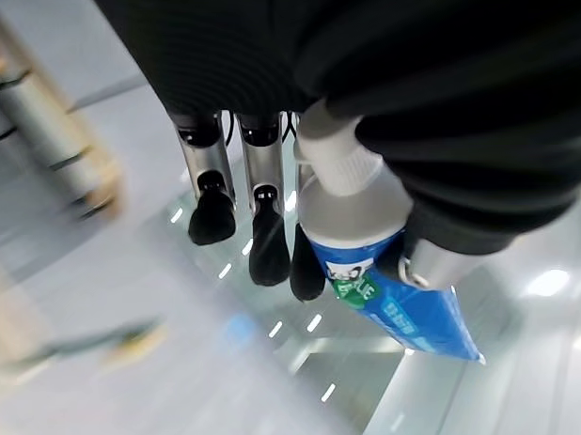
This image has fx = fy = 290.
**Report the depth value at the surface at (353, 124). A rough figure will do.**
3 in.

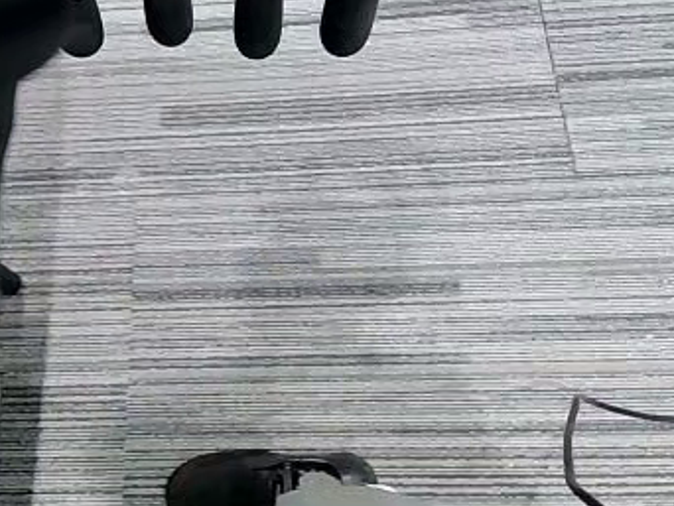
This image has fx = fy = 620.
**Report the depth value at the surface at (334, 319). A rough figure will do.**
25 in.

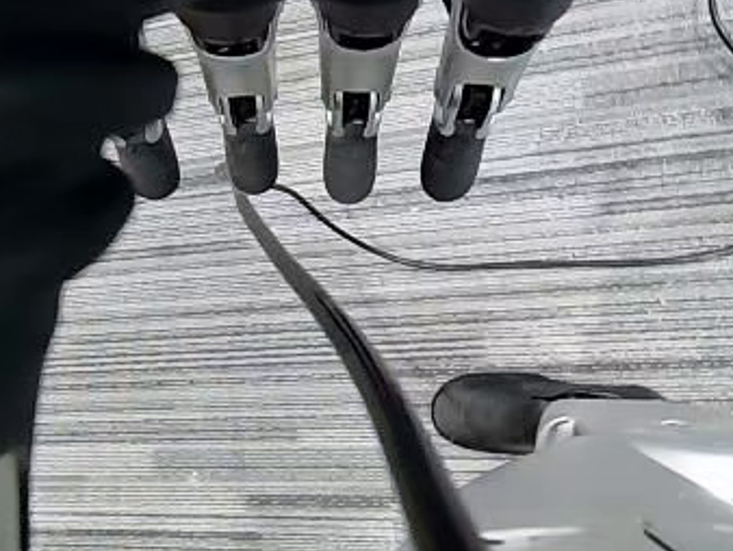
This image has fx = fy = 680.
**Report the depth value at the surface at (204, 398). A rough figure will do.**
26 in.

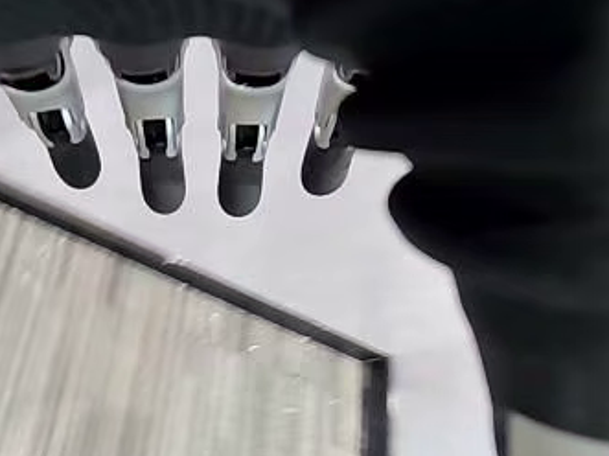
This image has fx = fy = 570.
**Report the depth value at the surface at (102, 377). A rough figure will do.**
24 in.

